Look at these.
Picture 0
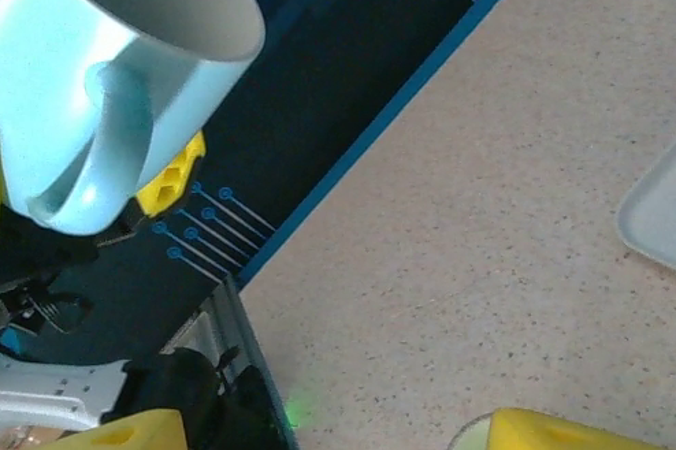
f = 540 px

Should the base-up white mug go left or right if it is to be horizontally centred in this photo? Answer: right
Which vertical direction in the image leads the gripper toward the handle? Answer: up
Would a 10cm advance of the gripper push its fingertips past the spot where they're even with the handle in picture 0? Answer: Yep.
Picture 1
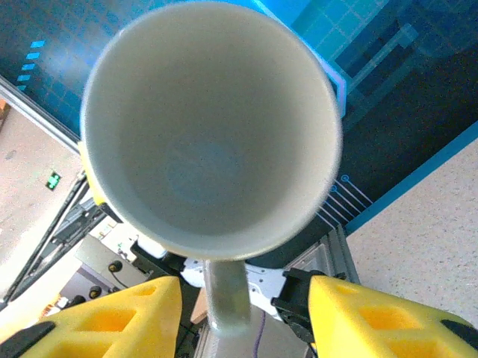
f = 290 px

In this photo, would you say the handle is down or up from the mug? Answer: down
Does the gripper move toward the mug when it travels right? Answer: Nope.
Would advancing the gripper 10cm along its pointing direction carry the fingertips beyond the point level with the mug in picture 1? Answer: Yep.
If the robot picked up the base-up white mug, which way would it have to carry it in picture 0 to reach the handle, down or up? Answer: down
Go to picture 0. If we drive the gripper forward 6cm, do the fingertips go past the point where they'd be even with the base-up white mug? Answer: Nope.
